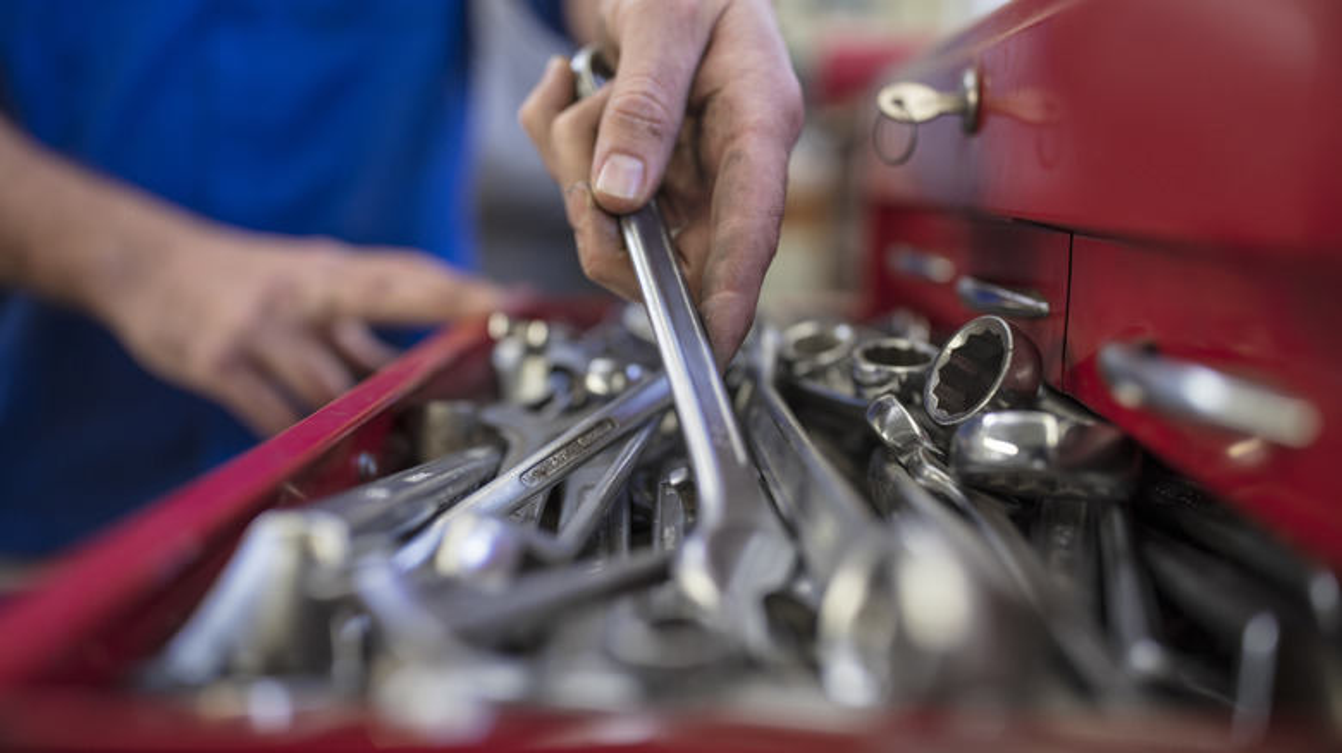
the drawer handle at <1206, 396> distance from lens	13.8 inches
